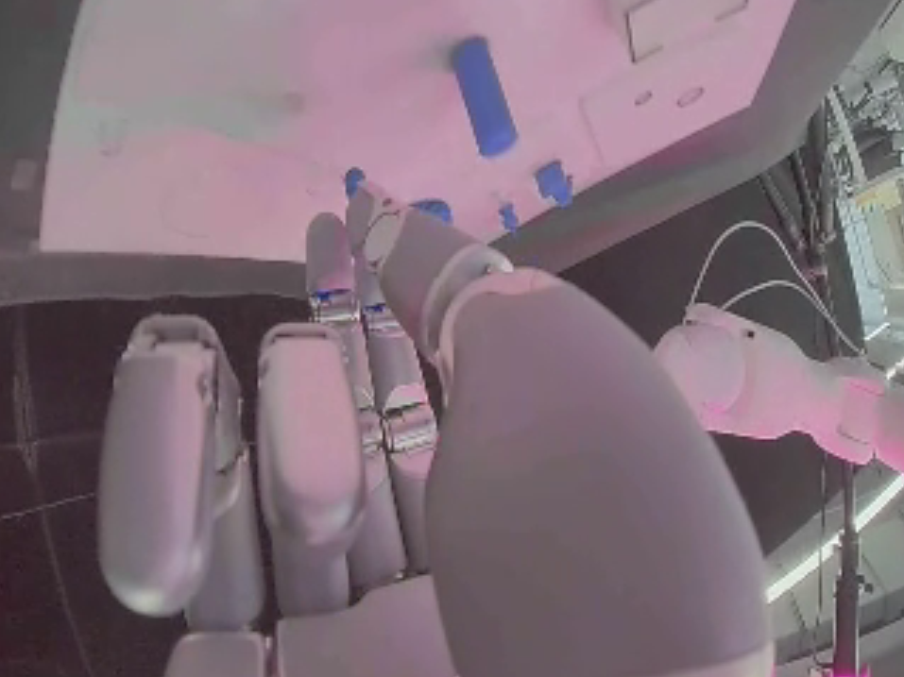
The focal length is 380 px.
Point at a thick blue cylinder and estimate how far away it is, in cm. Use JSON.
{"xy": [494, 131], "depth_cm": 13.6}
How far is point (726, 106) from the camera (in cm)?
28.3
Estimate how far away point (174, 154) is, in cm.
13.6
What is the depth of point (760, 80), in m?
0.254
